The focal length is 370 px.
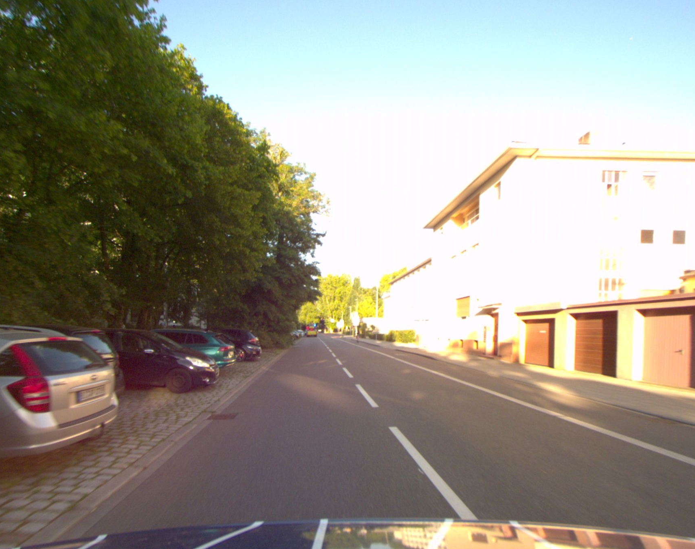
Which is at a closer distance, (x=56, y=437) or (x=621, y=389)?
(x=56, y=437)

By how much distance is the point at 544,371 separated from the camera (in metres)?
16.4

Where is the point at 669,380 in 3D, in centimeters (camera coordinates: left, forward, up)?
(-932, 1105, -313)

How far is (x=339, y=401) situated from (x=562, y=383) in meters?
8.94

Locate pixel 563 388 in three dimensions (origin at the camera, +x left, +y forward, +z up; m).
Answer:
(-6.89, 11.92, -3.70)

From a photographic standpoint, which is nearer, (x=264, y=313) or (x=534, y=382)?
(x=534, y=382)

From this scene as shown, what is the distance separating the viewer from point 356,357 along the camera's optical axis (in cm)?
2202

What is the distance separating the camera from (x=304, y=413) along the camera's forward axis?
7.11m

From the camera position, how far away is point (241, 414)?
283 inches

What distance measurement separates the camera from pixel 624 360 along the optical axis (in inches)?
484

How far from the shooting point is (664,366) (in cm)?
1125

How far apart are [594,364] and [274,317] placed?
1912 cm

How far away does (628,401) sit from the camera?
9.76 m

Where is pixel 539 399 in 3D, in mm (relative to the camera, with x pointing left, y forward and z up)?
(-5083, 9823, -3375)

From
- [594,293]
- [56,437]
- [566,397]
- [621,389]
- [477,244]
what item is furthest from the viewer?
[477,244]

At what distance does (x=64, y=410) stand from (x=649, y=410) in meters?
11.4

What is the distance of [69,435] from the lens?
349cm

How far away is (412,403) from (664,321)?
8.67m

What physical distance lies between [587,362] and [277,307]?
1992cm

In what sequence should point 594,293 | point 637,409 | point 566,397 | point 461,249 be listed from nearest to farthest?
1. point 637,409
2. point 566,397
3. point 594,293
4. point 461,249

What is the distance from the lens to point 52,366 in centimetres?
426

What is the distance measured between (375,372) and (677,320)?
9.26 meters

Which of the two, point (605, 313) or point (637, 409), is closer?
point (637, 409)
